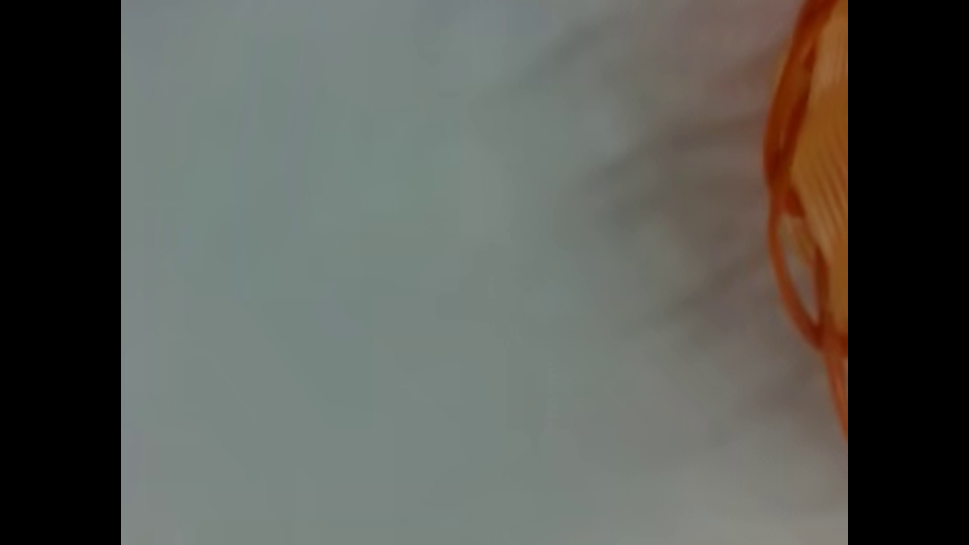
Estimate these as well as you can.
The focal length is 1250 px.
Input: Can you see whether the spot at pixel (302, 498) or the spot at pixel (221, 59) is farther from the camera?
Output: The spot at pixel (302, 498).
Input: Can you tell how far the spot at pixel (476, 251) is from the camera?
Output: 25.2 cm.
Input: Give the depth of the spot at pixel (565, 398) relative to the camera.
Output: 26.9 cm.
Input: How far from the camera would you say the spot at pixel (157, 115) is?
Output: 23.5 cm.
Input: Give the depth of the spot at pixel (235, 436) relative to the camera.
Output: 26.7 cm.
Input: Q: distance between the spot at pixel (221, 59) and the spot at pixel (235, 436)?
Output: 8.3 cm.
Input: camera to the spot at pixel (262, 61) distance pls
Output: 23.2 cm.
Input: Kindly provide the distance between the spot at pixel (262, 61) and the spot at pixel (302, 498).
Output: 9.9 cm.
